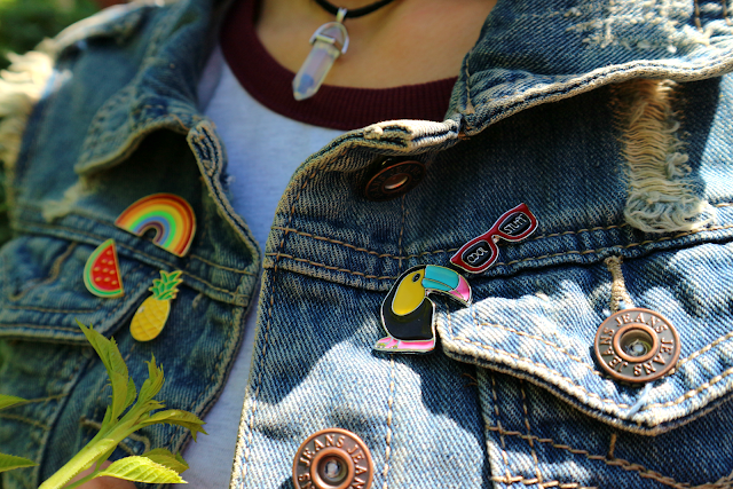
1. Of the two, the quartz crystal pendant and the green leaf at <111, 367>, which one is farther back? Use a full sentence.
Of the pair the quartz crystal pendant and the green leaf at <111, 367>, the one farther out is the quartz crystal pendant.
2. Need the camera-distance difference: point <64, 266> minus point <711, 129>. Use a full sentence.
With point <711, 129> set to zero depth, point <64, 266> sits at 4.4cm.
3. Is the pineapple enamel pin at <156, 307> more in the foreground than point <623, 257>?
No.
4. Please tell me the depth of point <252, 61> as seen from the camera. Use a full sentence.
Point <252, 61> lies at roughly 21.0cm from the camera.
5. What distance is the watermelon slice pin at <103, 271> from the camera at? Use a full sentence.
The depth of the watermelon slice pin at <103, 271> is 19.4cm.
